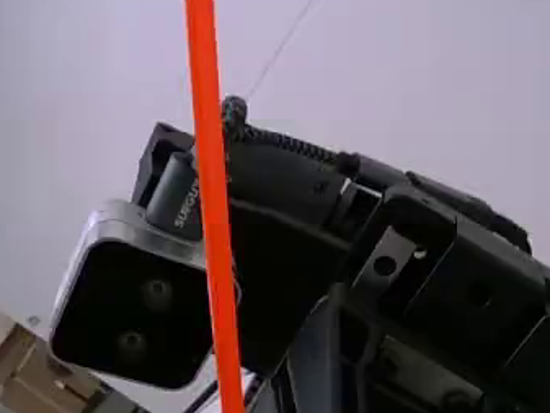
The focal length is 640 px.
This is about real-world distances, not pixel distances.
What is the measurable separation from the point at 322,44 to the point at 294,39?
1.44 inches

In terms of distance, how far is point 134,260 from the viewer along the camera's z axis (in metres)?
0.161

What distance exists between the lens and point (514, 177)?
845 mm

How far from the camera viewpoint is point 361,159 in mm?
230

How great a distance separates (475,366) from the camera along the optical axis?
0.160m

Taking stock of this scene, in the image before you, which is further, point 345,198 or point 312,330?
point 345,198

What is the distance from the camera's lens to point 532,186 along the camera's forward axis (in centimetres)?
84.3

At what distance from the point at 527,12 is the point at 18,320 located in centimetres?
80.4

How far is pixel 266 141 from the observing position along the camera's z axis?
0.216 meters

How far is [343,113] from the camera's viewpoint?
33.89 inches

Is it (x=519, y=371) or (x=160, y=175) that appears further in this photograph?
(x=160, y=175)

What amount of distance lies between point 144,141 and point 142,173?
715mm

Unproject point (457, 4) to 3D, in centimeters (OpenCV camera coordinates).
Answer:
(23.5, -25.7, 84.5)

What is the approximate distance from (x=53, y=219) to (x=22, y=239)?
5.4 cm

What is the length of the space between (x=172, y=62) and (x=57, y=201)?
245mm

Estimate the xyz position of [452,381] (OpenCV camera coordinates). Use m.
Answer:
(0.044, 0.043, 0.151)

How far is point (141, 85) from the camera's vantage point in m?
0.880

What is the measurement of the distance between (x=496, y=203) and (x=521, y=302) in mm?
728

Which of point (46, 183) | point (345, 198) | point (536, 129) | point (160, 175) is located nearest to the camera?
point (160, 175)

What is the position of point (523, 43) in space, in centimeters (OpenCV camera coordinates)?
(32.0, -20.9, 84.0)

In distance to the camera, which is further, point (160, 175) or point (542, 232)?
point (542, 232)

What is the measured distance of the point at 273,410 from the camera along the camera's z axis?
6.21 inches

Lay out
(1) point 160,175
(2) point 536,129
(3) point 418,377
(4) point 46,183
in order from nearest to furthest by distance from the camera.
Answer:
1. (3) point 418,377
2. (1) point 160,175
3. (2) point 536,129
4. (4) point 46,183
